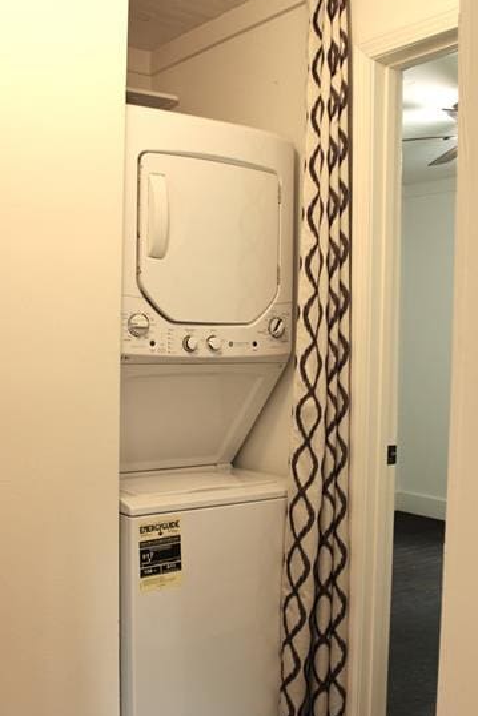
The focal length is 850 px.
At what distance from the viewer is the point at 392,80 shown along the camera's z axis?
2.67m

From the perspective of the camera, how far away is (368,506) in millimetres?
2664

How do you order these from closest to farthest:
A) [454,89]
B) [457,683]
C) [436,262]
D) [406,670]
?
[457,683] < [406,670] < [454,89] < [436,262]

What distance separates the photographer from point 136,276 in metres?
2.51

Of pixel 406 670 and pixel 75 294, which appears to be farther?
pixel 406 670

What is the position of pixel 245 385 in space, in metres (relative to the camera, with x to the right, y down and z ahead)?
(0.02, 0.09, 2.88)

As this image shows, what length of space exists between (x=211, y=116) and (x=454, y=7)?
3.85 feet

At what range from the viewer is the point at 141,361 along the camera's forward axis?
8.41ft

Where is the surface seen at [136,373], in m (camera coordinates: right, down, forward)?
(-0.31, 0.05, 2.61)

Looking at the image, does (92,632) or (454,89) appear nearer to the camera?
(92,632)

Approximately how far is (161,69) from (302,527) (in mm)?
2037

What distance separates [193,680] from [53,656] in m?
0.46

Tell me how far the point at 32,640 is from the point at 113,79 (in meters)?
1.55

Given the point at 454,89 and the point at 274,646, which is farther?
the point at 454,89

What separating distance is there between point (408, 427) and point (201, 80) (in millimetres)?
3903

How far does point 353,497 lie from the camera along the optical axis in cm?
269

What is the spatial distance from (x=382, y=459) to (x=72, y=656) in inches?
43.4

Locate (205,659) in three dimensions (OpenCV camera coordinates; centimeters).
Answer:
(-10, 93, 257)

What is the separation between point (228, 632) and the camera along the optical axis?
103 inches

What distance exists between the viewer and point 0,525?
2229 millimetres

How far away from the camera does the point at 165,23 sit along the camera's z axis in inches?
132

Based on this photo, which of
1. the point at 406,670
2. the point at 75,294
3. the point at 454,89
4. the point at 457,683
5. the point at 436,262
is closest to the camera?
the point at 457,683

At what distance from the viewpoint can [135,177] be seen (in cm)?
251
